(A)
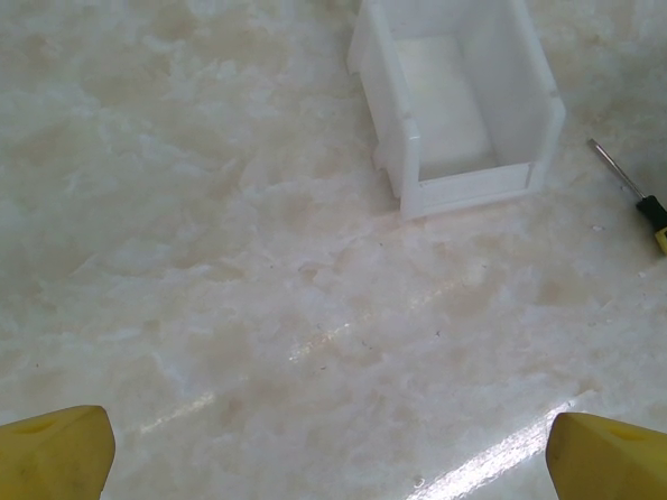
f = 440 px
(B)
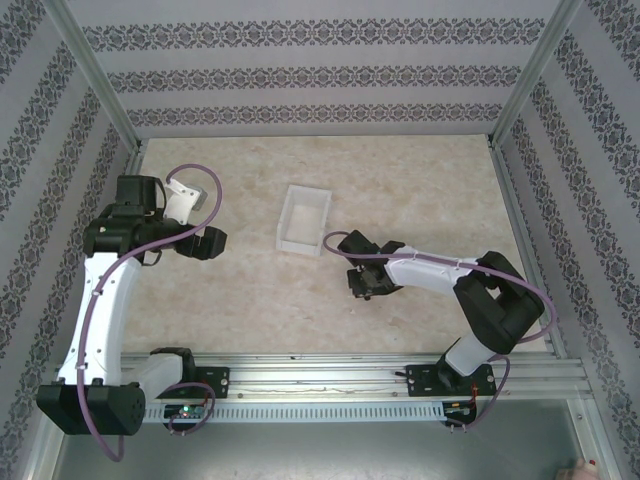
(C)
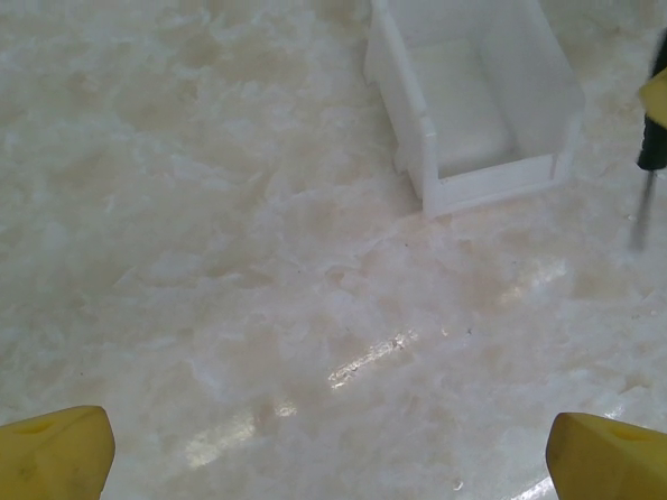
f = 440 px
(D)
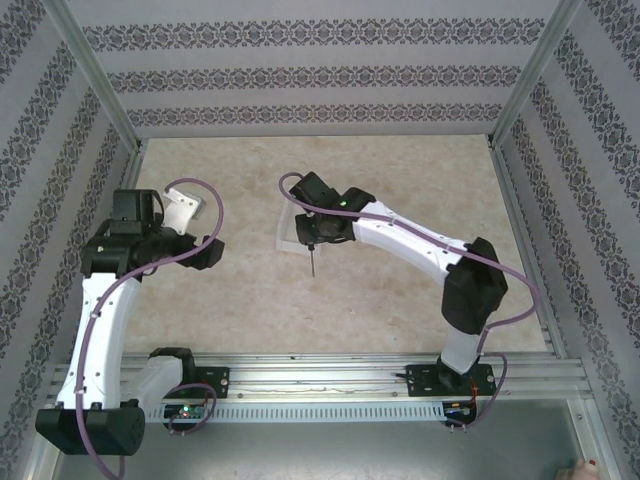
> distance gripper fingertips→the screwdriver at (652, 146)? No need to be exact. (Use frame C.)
25 centimetres
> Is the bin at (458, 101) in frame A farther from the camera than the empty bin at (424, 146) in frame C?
yes
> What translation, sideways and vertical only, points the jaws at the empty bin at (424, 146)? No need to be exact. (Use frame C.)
right: 6 centimetres, up: 2 centimetres
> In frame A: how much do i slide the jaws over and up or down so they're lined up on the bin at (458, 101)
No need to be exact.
right: 11 centimetres, up: 4 centimetres
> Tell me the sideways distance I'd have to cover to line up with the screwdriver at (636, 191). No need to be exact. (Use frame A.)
right: 28 centimetres
